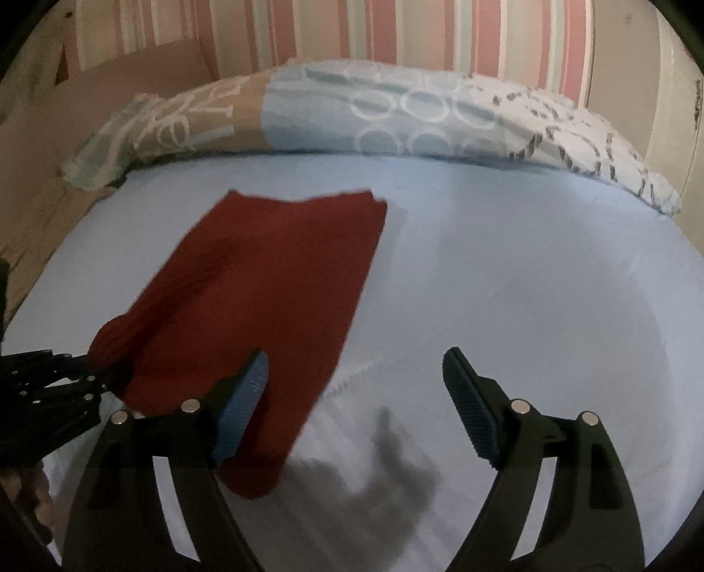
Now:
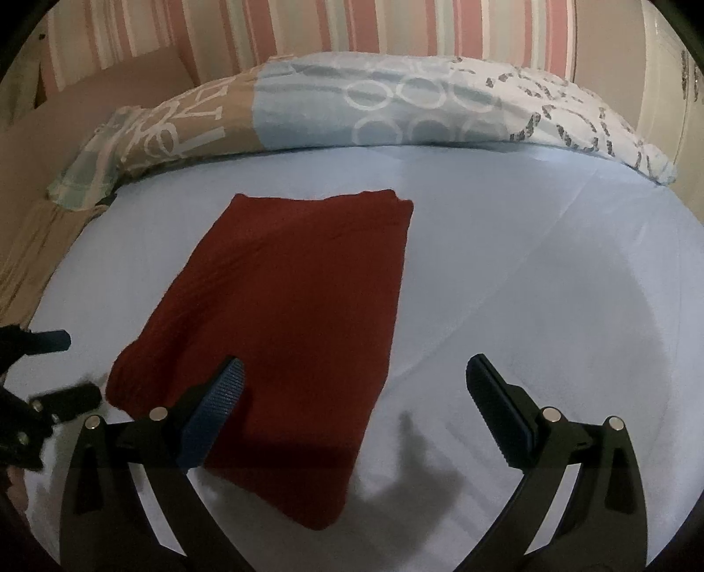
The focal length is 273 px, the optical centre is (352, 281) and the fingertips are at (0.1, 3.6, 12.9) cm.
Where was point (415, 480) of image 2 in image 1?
[391, 475]
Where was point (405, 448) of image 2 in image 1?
[382, 442]
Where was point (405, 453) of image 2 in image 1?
[382, 447]
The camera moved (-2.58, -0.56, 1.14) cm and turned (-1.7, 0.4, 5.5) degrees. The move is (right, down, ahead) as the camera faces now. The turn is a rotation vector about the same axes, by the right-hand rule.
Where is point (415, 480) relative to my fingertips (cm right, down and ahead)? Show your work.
Same point in image 1: (391, 475)
Lens distortion: too large to triangulate
Depth ≈ 13.9 cm
Right of the camera ≈ 4.1 cm
Down from the camera ≈ 13.0 cm
From the fingertips = (right, down, depth) - fingertips = (4.1, 13.0, 13.9) - (0.1, 3.6, 12.9) = (4.0, 9.4, 1.0) cm
Is that point where the fingertips would close? no
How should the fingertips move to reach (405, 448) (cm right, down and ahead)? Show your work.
Same point in image 1: (382, 442)
Lens distortion: too large to triangulate
Depth ≈ 15.5 cm
Right of the camera ≈ 3.6 cm
Down from the camera ≈ 11.2 cm
From the fingertips = (right, down, depth) - fingertips = (3.6, 11.2, 15.5) - (0.1, 3.6, 12.9) = (3.5, 7.6, 2.6) cm
Is that point where the fingertips would close? no
